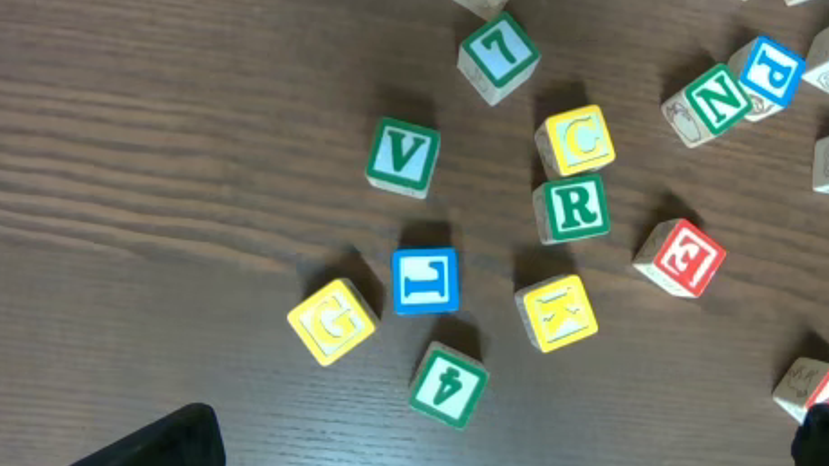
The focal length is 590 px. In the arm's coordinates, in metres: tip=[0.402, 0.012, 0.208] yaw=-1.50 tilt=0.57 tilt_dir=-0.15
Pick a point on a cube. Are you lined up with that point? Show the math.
Cube: pixel (331, 318)
Going straight down, the gripper lands at: (441, 337)
Gap right in the image ≈ -0.051 m
Gap up in the image ≈ 0.011 m
Image right, in the arm's axes = (cos(yaw), sin(yaw)) = (cos(-1.50), sin(-1.50)) = (0.071, -0.997)
Image up, in the arm's axes = (-sin(yaw), cos(yaw)) = (0.997, 0.071)
Move = gap right × image right + gap up × image up = -0.051 × (0.071, -0.997) + 0.011 × (0.997, 0.071) = (0.007, 0.052) m
Target = tip + move = (0.402, 0.012) + (0.007, 0.052) = (0.409, 0.064) m
Distance to move = √(0.007² + 0.052²) = 0.052 m
Lined up (within 0.02 m)? 0.052 ≥ 0.02, so no
